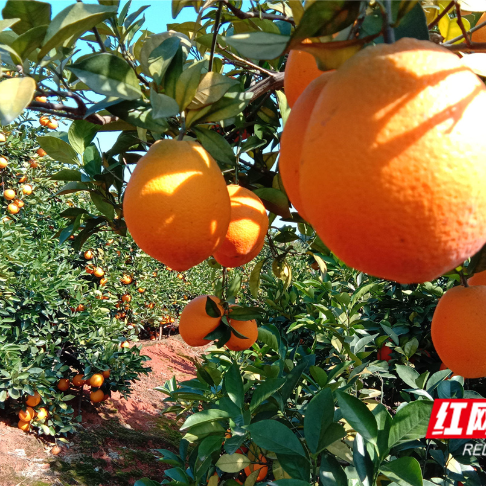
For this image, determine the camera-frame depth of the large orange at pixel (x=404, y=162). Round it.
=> 19 centimetres
